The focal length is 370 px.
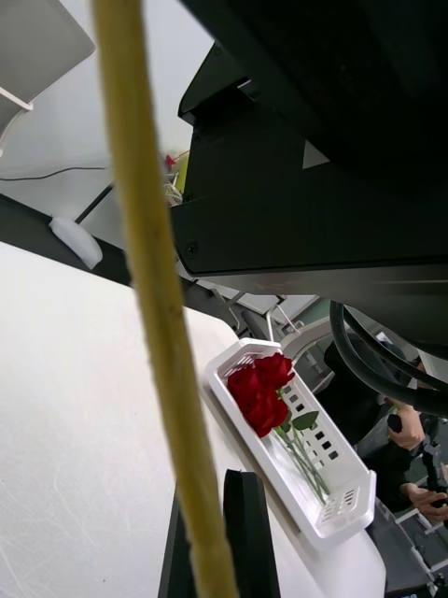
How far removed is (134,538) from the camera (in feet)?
1.168

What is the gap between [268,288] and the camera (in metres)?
0.086

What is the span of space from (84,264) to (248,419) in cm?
192.1

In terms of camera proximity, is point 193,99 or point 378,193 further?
point 193,99

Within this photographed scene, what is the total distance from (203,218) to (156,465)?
0.436 meters

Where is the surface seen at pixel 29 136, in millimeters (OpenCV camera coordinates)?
(-973, -822, 1834)

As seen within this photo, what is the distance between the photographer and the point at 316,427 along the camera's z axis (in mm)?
840

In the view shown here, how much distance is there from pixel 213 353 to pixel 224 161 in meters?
0.794

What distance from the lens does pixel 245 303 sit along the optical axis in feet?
15.207

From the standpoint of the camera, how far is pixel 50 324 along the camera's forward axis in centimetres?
48.0

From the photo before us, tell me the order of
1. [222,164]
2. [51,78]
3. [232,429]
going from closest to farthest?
[222,164], [232,429], [51,78]

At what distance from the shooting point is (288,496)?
0.601 metres

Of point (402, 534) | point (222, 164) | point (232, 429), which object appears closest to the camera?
point (222, 164)

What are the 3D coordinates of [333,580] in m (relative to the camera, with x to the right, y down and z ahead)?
(0.184, 0.463, 0.595)

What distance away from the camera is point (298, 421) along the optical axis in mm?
757

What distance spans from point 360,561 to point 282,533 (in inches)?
11.25

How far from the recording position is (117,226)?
2.665m

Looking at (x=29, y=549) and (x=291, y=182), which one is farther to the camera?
(x=29, y=549)

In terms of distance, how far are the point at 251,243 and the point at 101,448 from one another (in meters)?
0.397

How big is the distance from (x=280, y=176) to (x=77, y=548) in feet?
1.174

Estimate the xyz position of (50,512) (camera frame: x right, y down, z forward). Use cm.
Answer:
(-14.6, 18.2, 30.9)

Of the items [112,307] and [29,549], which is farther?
[112,307]

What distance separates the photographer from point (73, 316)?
1.748ft
